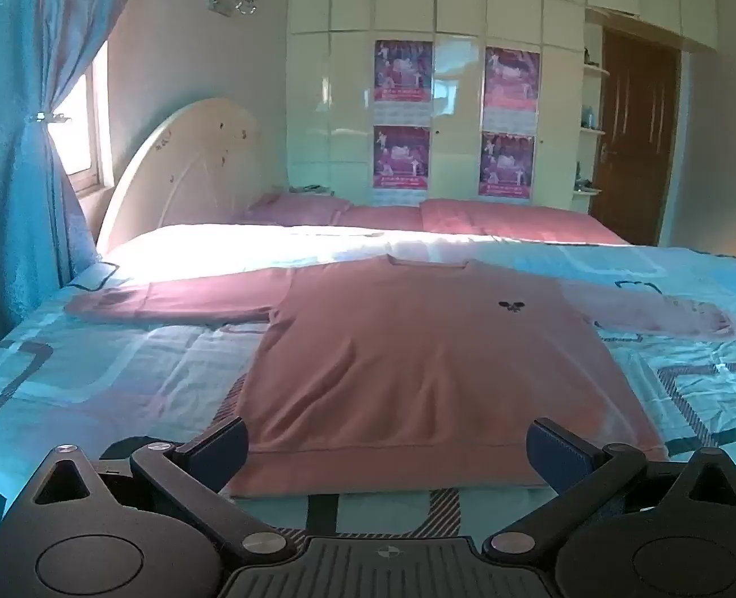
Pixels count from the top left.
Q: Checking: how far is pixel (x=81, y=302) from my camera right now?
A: 667 millimeters
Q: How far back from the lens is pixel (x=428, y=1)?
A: 2411 millimeters
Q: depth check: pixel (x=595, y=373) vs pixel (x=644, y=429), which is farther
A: pixel (x=595, y=373)
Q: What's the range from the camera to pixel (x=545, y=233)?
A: 1847 millimeters
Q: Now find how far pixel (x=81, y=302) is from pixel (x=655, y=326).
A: 1030 millimeters
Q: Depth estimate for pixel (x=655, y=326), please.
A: 611 millimeters
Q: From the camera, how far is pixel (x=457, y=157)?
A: 2892 millimeters
